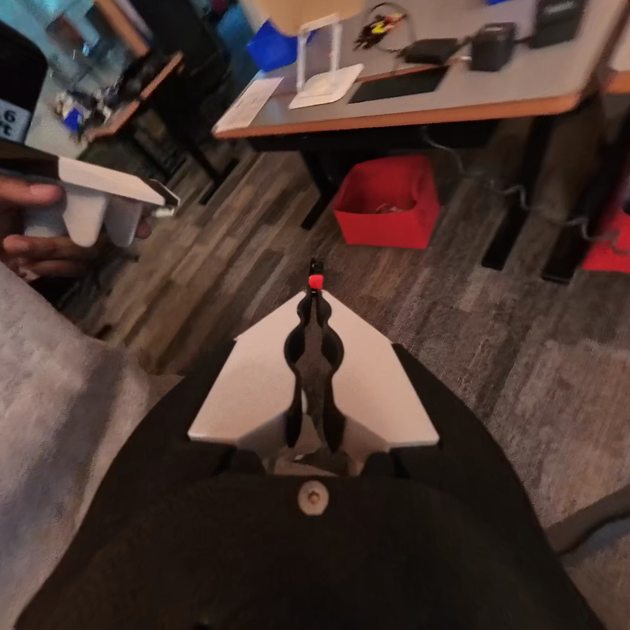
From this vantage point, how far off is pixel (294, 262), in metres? About 1.585 m
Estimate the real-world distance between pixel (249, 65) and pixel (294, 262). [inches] About 150.3 in
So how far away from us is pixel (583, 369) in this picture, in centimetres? About 83.7 cm
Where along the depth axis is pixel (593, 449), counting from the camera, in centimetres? About 75.4 cm
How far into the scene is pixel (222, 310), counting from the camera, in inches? About 65.4 in
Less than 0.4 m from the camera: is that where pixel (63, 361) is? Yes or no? Yes
